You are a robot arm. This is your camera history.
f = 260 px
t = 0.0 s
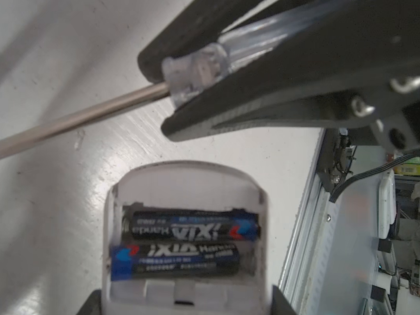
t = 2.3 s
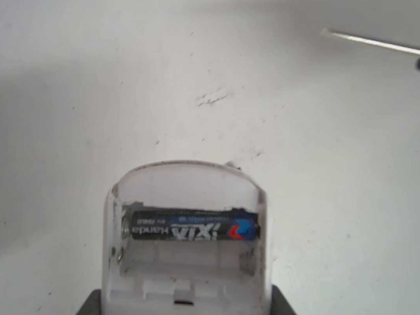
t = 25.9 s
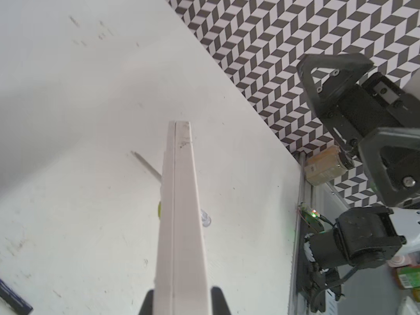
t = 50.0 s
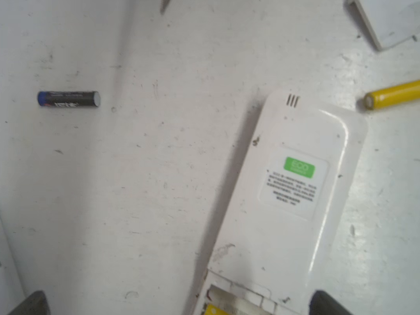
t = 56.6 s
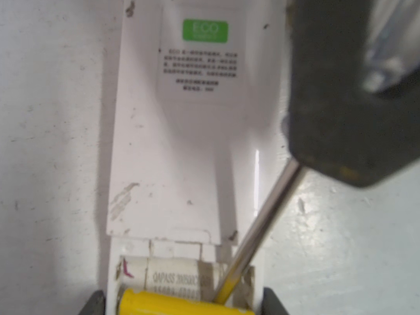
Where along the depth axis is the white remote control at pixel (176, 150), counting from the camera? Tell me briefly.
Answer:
About 8.9cm from the camera.
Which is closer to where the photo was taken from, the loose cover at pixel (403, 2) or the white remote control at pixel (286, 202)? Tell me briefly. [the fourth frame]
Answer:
The white remote control sits closer.
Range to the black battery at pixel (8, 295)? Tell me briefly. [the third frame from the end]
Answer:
It's about 18.8cm away.
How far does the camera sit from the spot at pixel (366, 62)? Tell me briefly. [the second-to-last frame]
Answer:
Around 17.3cm.
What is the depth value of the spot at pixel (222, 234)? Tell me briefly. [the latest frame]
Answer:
I'd say 8.9cm.
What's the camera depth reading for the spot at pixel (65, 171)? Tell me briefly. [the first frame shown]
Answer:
10.0cm from the camera.
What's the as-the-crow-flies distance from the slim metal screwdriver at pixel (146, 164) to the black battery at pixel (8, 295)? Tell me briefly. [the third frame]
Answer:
Roughly 20.7cm.
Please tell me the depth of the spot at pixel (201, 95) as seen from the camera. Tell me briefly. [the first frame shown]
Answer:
Around 7.5cm.
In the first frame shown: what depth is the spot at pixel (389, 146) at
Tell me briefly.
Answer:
Its depth is about 10.5cm.
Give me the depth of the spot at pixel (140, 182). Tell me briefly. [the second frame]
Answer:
Close to 8.6cm.
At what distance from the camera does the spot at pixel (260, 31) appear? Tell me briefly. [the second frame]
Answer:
Roughly 26.2cm from the viewpoint.
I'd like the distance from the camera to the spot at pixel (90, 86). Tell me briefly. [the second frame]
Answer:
Looks like 17.2cm.
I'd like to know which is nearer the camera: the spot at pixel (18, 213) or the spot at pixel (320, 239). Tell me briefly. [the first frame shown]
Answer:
That would be the spot at pixel (18, 213).
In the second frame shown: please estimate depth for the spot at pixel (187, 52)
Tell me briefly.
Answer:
21.7cm or so.
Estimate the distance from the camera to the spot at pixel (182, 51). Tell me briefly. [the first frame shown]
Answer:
7.4cm from the camera.
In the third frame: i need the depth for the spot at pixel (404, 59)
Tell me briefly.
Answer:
Approximately 62.8cm.
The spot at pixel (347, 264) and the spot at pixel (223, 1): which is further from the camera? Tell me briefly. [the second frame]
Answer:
The spot at pixel (347, 264), I'd say.
